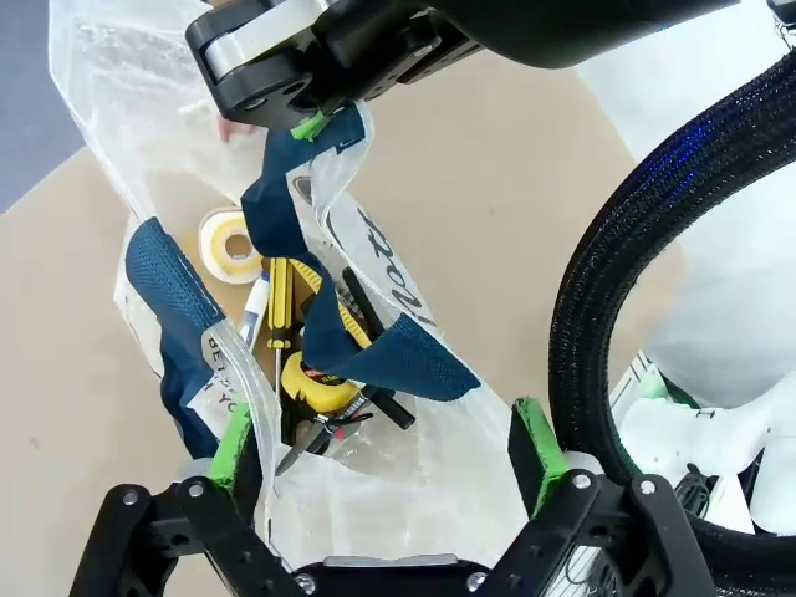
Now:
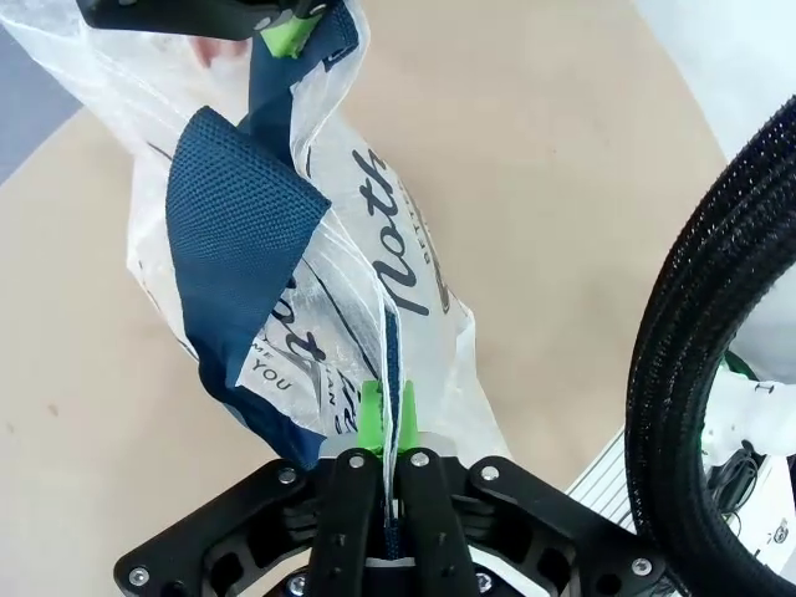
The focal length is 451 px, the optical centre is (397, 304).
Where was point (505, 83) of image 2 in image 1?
[450, 141]
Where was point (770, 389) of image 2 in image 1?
[711, 414]
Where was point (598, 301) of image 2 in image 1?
[536, 337]
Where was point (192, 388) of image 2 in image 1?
[164, 414]
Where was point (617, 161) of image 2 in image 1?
[553, 209]
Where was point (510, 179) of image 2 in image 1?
[453, 228]
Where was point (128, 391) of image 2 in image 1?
[105, 415]
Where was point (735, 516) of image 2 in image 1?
hidden
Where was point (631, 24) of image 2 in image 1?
[571, 80]
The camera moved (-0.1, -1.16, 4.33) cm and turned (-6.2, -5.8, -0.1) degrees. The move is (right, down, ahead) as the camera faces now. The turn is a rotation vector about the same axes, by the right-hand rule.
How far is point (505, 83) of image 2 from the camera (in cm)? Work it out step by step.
In image 1: (450, 141)
Lens distortion: too large to triangulate
Estimated depth ≈ 40.9 cm
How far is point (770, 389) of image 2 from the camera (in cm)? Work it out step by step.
In image 1: (711, 414)
Lens distortion: too large to triangulate
Estimated depth ≈ 49.8 cm
